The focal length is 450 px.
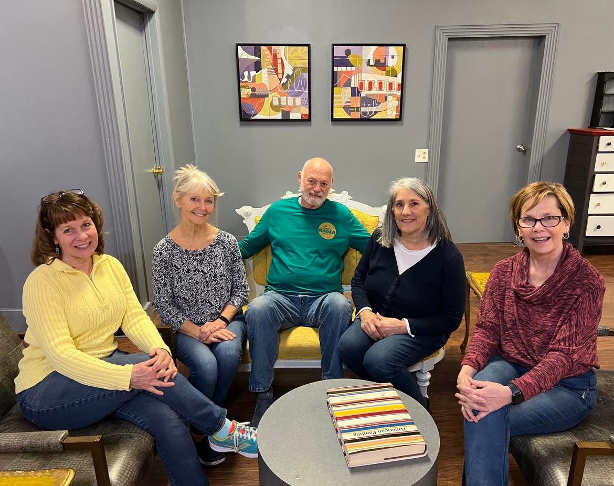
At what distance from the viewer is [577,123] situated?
408 cm

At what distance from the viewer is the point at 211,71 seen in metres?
3.89

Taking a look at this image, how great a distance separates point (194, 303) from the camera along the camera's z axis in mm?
1981

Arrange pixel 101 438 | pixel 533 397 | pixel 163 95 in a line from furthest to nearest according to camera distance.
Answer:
pixel 163 95, pixel 533 397, pixel 101 438

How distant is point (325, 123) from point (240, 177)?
0.91 m

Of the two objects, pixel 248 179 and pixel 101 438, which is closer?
pixel 101 438

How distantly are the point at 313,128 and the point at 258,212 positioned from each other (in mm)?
1621

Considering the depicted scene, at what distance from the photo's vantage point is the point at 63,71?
8.16ft

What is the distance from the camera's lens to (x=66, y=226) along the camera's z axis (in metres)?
1.49

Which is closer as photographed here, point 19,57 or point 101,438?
point 101,438

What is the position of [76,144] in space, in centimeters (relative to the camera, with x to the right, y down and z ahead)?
(-132, -57, 260)

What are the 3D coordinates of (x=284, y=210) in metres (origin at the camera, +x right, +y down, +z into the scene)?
(-0.11, -0.17, 2.28)

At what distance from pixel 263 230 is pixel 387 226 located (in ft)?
2.20

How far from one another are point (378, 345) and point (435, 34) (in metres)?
3.05

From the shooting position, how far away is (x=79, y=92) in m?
2.52

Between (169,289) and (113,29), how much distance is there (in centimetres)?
157

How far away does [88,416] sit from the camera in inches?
56.6

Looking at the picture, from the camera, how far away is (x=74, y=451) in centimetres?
129

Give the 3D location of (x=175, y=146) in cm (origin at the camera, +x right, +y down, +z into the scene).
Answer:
(-101, -74, 348)

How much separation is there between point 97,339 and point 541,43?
421 cm

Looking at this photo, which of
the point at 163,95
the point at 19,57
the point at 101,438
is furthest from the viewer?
the point at 163,95

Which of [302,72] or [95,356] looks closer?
[95,356]

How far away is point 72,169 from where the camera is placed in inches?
104
